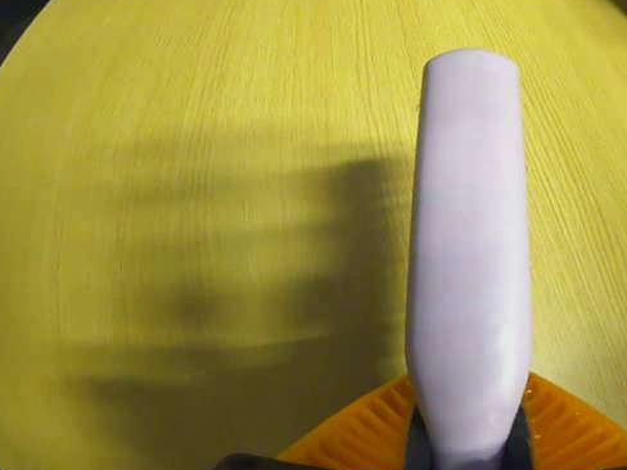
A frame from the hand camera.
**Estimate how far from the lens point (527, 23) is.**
It's 12.4 inches away.

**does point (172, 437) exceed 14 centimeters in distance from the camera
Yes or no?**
Yes

